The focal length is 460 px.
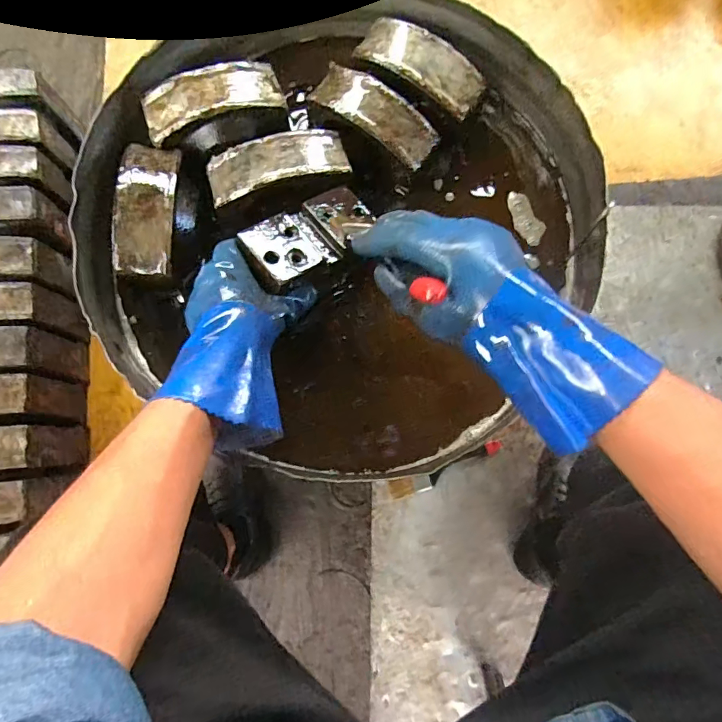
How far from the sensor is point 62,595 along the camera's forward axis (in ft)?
0.783

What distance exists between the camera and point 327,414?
0.610 m

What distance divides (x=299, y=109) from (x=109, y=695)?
2.042ft

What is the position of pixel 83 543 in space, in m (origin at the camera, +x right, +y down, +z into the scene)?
(-0.156, 0.102, 0.260)

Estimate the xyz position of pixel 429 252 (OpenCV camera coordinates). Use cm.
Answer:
(4.8, -7.6, 32.0)

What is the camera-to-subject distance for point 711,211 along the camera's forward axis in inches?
36.21

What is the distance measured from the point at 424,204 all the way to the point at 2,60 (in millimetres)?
1107

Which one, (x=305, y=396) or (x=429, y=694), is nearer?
(x=305, y=396)

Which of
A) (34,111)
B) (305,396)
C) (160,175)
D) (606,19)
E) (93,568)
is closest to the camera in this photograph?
(93,568)

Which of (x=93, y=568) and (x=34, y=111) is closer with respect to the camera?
(x=93, y=568)

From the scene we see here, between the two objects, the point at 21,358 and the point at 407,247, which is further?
the point at 21,358

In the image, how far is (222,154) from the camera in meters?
0.523

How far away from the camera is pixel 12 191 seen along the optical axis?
77.5 centimetres

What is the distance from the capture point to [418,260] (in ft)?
1.074

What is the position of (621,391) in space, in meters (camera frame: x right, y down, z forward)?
(0.165, 0.019, 0.288)

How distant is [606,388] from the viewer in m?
0.292

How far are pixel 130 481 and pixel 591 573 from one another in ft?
1.274

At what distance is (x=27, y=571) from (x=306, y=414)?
376 mm

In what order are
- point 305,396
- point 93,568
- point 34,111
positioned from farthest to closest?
point 34,111 > point 305,396 > point 93,568

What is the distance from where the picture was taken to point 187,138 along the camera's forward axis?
0.533 m

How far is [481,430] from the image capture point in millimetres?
519

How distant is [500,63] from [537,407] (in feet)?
1.616

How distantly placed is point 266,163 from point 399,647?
0.762m
